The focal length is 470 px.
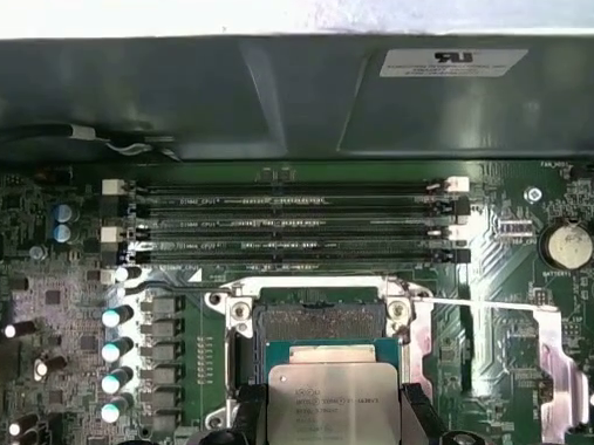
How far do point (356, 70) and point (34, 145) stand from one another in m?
0.134

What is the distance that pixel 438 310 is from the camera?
21.0 cm

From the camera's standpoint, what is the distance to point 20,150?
182 mm

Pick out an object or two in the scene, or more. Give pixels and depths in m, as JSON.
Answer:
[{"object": "cpu", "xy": [332, 419], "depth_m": 0.151}, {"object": "thin metal lever", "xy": [485, 303], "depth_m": 0.209}]

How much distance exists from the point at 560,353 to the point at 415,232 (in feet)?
0.245

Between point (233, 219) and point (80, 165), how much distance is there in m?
0.076

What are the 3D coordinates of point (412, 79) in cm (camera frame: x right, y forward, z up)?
(2.9, 11.5, 3.6)

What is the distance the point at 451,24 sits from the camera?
66 mm

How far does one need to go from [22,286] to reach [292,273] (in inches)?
4.85

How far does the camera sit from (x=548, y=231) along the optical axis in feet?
0.682

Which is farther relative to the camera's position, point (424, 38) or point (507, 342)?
point (507, 342)

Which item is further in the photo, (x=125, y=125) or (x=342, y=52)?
(x=125, y=125)

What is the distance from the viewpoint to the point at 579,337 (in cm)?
20.9

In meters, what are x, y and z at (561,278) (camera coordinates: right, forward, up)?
(0.122, 0.210, -0.026)

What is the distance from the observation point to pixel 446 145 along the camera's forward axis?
0.196 metres

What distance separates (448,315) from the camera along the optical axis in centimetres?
21.0

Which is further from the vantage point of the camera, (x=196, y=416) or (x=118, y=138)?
(x=196, y=416)

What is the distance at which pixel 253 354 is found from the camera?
0.684ft
